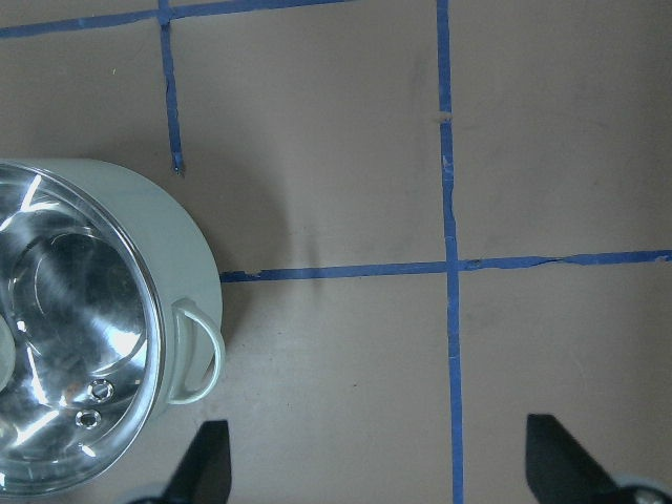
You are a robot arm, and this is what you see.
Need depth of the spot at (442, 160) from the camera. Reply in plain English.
The spot at (442, 160) sits about 16.6 inches away.
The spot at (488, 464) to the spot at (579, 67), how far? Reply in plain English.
roughly 14.0 inches
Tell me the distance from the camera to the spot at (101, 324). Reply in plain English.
Approximately 16.9 inches.
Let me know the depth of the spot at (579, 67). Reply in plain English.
Around 15.8 inches.
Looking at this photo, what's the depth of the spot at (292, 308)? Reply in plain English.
Maybe 17.7 inches.
